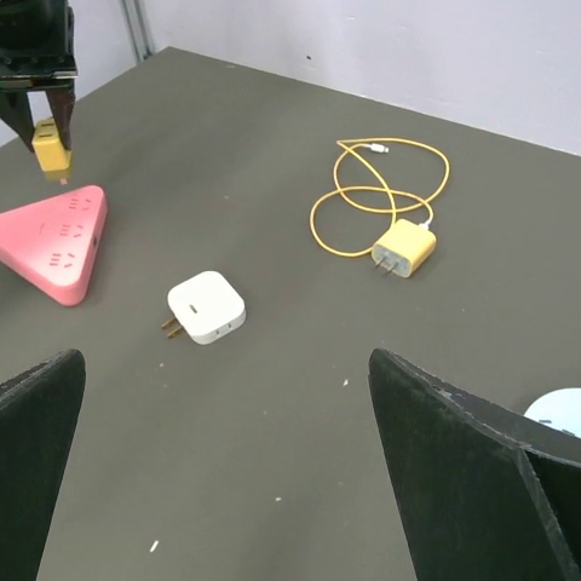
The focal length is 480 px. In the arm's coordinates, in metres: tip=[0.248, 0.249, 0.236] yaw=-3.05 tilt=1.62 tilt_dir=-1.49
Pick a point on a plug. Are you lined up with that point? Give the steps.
Plug: at (406, 245)
Going straight down, the gripper lands at: (264, 551)
Gap right in the image ≈ 0.144 m
Gap up in the image ≈ 0.242 m
Image right, in the arm's axes = (cos(yaw), sin(yaw)) = (cos(-3.05), sin(-3.05)) = (-0.996, -0.091)
Image up, in the arm's axes = (-sin(yaw), cos(yaw)) = (0.091, -0.996)
Move = gap right * image right + gap up * image up = 0.144 * (-0.996, -0.091) + 0.242 * (0.091, -0.996) = (-0.121, -0.254) m
New position = tip + move = (0.248, 0.249) + (-0.121, -0.254) = (0.127, -0.005) m
Distance to move = sqrt((-0.121)^2 + (-0.254)^2) = 0.281 m
Lined up (within 0.02 m)? 0.281 >= 0.02, so no
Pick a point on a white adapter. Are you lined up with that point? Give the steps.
White adapter: at (205, 303)
Going straight down, the gripper lands at: (264, 551)
Gap right in the image ≈ -0.044 m
Gap up in the image ≈ 0.200 m
Image right, in the arm's axes = (cos(yaw), sin(yaw)) = (cos(-3.05), sin(-3.05)) = (-0.996, -0.091)
Image up, in the arm's axes = (-sin(yaw), cos(yaw)) = (0.091, -0.996)
Move = gap right * image right + gap up * image up = -0.044 * (-0.996, -0.091) + 0.200 * (0.091, -0.996) = (0.062, -0.195) m
New position = tip + move = (0.248, 0.249) + (0.062, -0.195) = (0.310, 0.054) m
Distance to move = sqrt(0.062^2 + (-0.195)^2) = 0.205 m
Lined up (within 0.02 m)? 0.205 >= 0.02, so no
